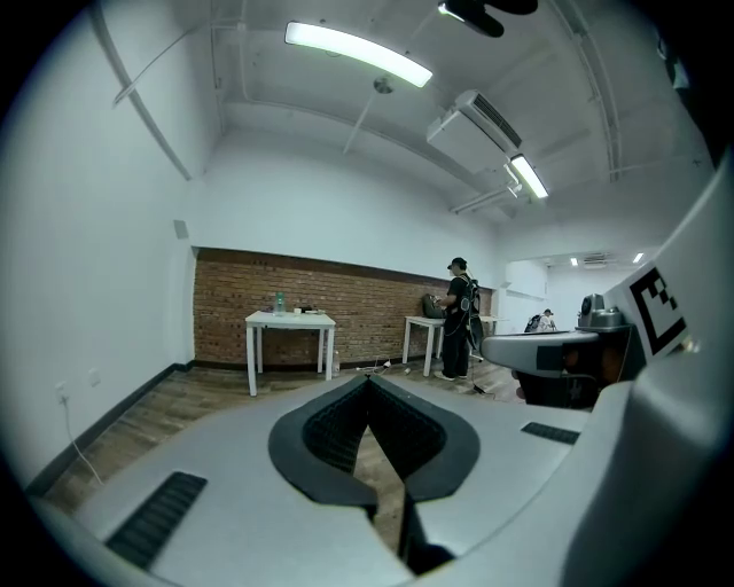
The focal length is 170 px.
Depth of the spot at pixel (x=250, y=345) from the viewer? 1.36 m
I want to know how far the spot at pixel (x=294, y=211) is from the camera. 1.90 m
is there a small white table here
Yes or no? yes
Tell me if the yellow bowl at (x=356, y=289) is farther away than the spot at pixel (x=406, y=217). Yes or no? This image doesn't seem to have a yellow bowl in it.
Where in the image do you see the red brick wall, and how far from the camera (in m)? (x=228, y=302), 1.73 m
